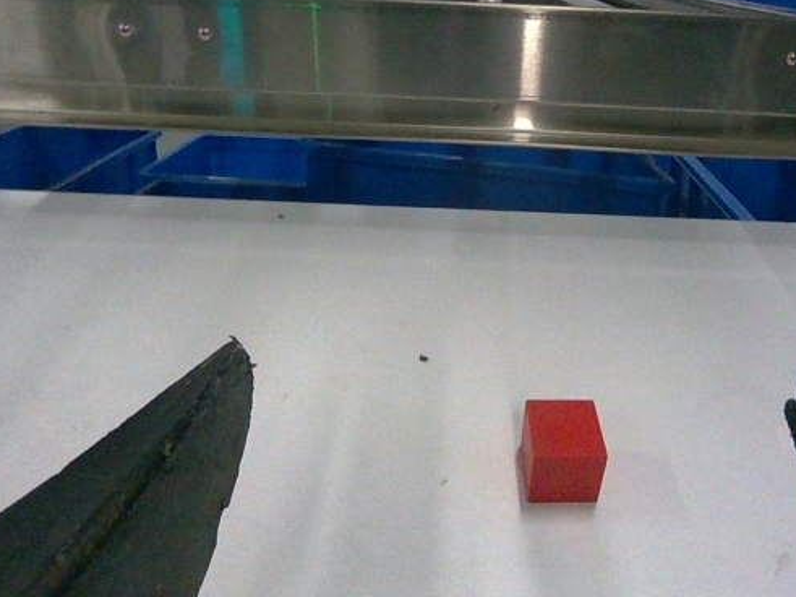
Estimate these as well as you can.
Sideways and up-down adjustment to point the claw at the magnetic block (cm)? Answer in JSON. Use signs: + is right and up.
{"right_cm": 3.4, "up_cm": -17.3}
How far in front of the end effector tip, along its axis, is the magnetic block (cm)? Answer in JSON.
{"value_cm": 13.3}
